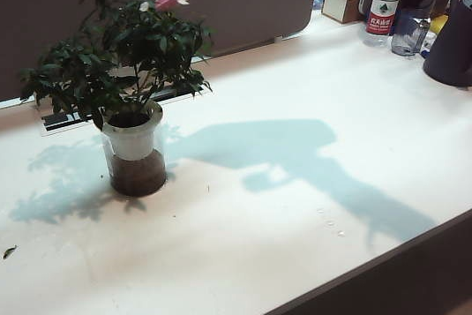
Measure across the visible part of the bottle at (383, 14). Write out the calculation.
Actual size ~ 6.5 cm
Opposite edges: (370, 11), (394, 17)
Size in pixels = sqrt((394 - 370)**2 + (17 - 11)**2) = 25 px
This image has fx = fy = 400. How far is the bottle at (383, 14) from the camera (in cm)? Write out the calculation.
Distance = focal length * actual size / size in pixels = 400 * 6.5 / 25 = 104.0 cm
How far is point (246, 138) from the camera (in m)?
0.82
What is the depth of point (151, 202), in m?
0.69
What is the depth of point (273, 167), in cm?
75.6
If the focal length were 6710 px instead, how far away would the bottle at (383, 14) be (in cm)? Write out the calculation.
Distance = focal length * actual size / size in pixels = 6710 * 6.5 / 25 = 1744.6 cm
